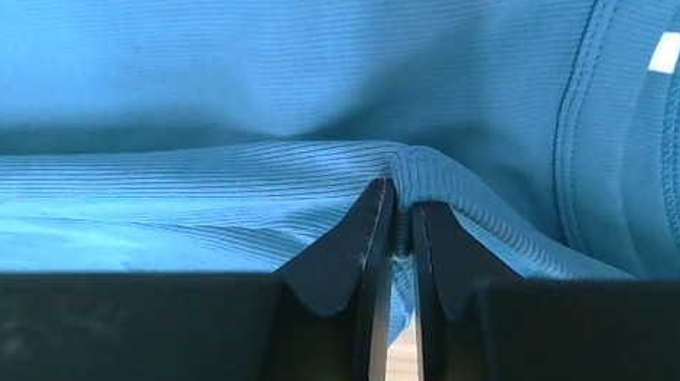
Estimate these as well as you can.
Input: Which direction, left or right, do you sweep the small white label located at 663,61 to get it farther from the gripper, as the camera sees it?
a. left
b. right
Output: b. right
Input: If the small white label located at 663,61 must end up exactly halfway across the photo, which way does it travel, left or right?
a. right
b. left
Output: b. left
